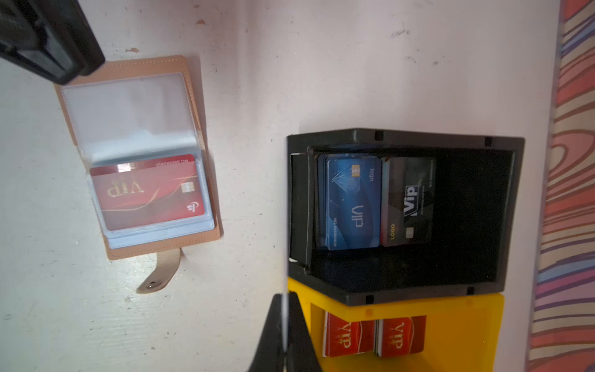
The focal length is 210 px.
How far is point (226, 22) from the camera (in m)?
0.192
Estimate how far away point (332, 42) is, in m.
0.208
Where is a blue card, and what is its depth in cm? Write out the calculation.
Position in the image: (354, 174)
Edge pixels: (350, 248), (353, 157)
Apparent size = sqrt((353 - 350)**2 + (248 - 157)**2) = 91 px
Real size ~ 8.7 cm
Distance = focal length * real size / apparent size = 210 * 8.7 / 91 = 20.1 cm
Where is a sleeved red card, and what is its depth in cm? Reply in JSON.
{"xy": [147, 191], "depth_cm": 18.6}
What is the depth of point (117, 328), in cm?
20.6
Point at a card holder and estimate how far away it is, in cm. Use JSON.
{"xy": [129, 107], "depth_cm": 17.9}
